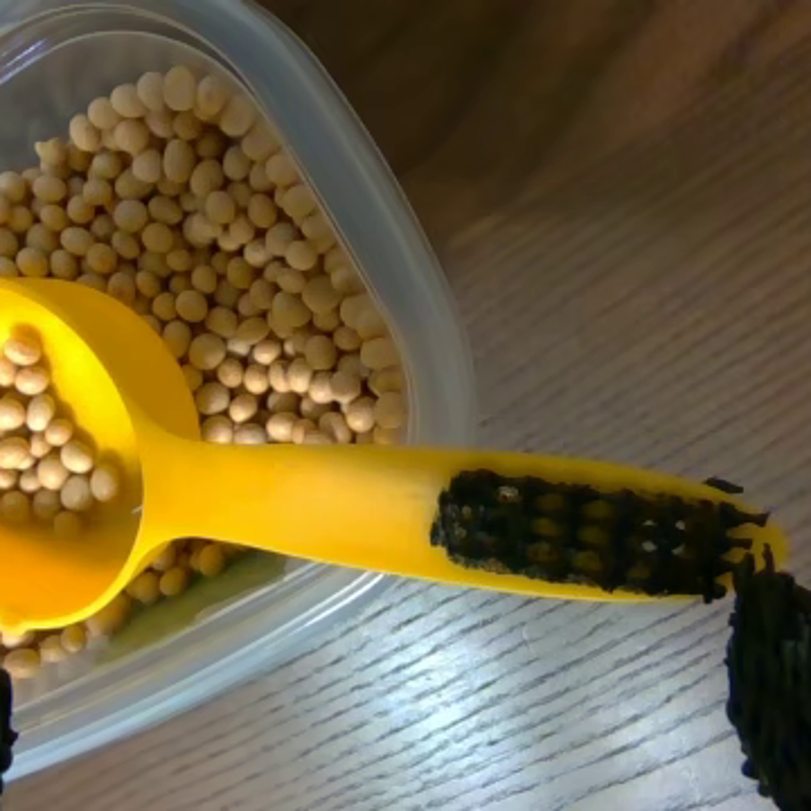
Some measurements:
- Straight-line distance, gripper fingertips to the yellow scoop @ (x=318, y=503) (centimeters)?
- 3.0 cm
